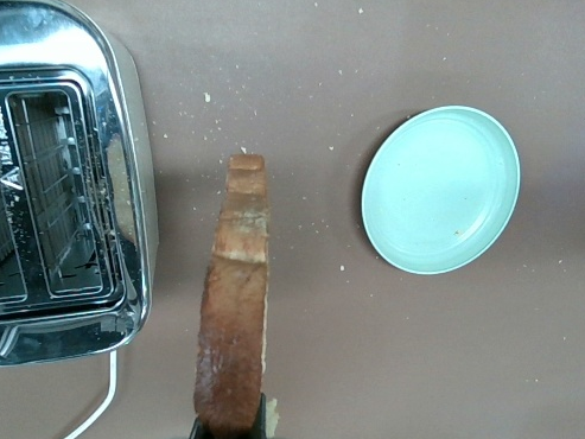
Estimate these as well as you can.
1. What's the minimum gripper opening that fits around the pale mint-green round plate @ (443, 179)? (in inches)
approx. 7.8 inches
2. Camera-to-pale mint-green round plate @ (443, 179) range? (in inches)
approx. 21.4 inches
